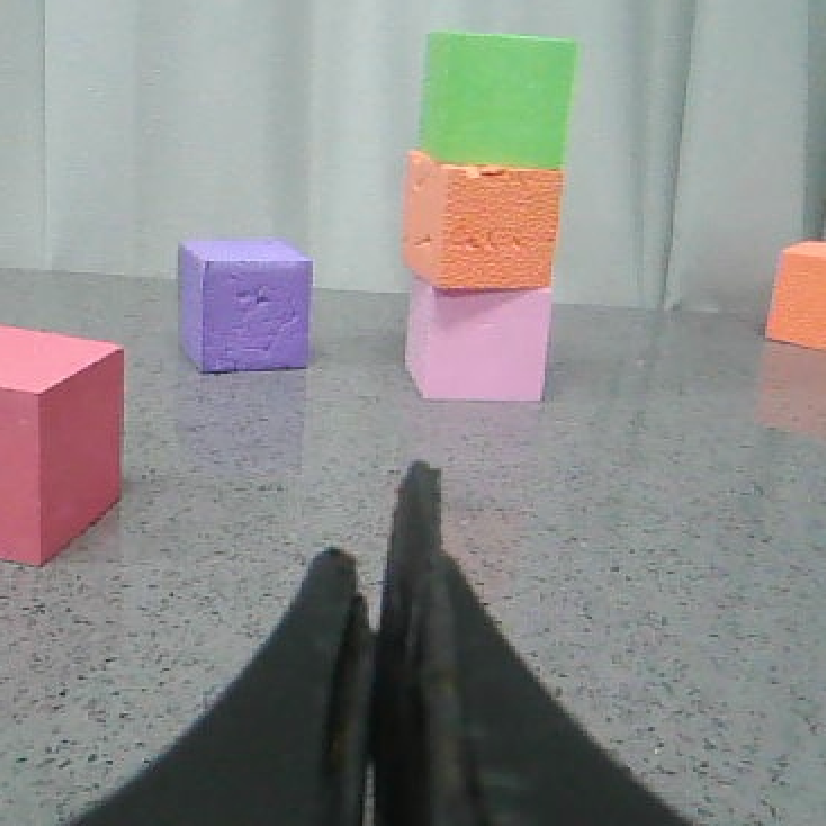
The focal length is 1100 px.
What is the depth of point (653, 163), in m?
0.780
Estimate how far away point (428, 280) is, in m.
0.548
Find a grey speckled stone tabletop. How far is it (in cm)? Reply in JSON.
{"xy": [755, 611], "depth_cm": 36.6}
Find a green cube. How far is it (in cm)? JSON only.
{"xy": [500, 97], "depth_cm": 51.8}
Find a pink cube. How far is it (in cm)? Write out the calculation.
Location: (478, 340)
Endpoints: (475, 399), (481, 294)
Size in the image = sqrt((481 - 475)^2 + (399 - 294)^2) = 105 px
Physical size: about 5.5 cm
Distance from the camera = focal length * physical size / size in the image = 1100 * 5.5 / 105 = 57.6 cm
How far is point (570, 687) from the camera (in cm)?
31.4
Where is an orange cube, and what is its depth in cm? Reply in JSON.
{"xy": [482, 221], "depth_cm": 52.8}
